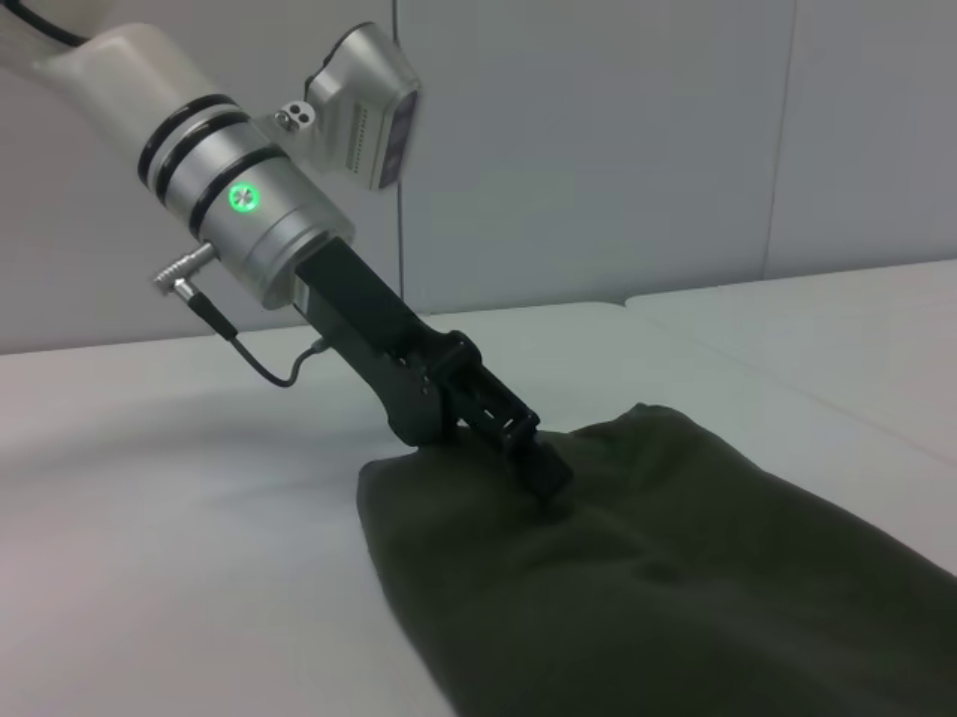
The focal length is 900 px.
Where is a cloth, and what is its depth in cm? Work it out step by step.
Position in the image: (685, 583)
Edge pixels: (374, 561), (927, 561)
Apparent span = 927 - 374 = 553 px
Physical span ≈ 24.5 cm
Distance from the camera = focal length · physical span / apparent span = 900 · 24.5 / 553 = 39.9 cm
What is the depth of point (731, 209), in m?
0.911
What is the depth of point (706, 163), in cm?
88.1
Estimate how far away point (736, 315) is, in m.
0.819
